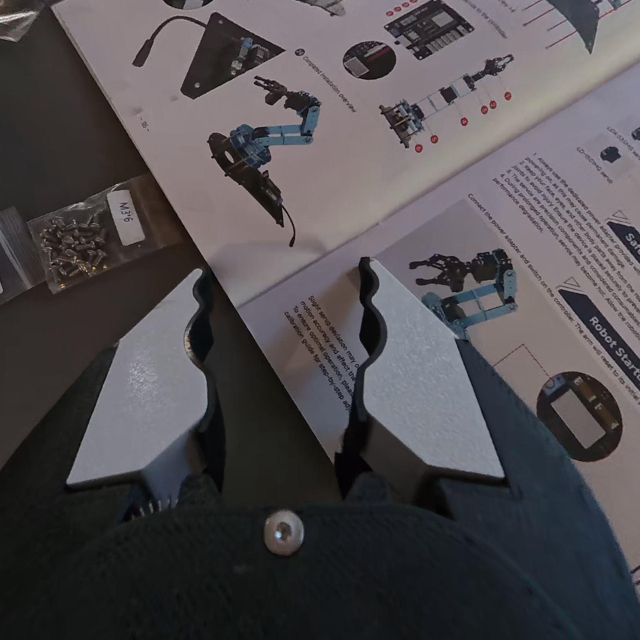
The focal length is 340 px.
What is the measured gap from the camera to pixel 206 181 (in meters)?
0.153

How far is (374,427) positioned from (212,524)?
3.6cm

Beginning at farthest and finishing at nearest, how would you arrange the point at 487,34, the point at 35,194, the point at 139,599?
1. the point at 487,34
2. the point at 35,194
3. the point at 139,599

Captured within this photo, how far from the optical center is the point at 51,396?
0.131 meters

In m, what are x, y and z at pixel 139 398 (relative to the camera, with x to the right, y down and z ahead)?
(-0.041, 0.018, 0.074)

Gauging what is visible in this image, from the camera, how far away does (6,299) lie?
0.444 ft

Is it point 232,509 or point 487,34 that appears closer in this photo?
point 232,509

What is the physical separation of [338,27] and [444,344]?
0.184 metres

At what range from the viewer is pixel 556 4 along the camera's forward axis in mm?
177

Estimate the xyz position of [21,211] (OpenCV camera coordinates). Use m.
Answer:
(-0.141, -0.051, 0.143)

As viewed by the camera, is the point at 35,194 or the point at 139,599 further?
the point at 35,194

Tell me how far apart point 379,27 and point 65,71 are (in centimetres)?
16.9

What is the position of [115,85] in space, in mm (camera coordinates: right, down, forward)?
(-107, -122, 159)

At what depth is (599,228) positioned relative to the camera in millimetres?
169

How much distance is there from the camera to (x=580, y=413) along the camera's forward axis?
153mm

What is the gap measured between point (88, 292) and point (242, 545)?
0.444 feet

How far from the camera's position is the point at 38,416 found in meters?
0.129

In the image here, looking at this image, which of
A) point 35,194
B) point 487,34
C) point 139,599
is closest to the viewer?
point 139,599

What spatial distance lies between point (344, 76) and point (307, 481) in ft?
0.631

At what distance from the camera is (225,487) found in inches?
5.24

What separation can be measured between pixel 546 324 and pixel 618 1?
177mm

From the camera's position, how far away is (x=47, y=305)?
0.449ft

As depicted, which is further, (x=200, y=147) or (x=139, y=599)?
(x=200, y=147)
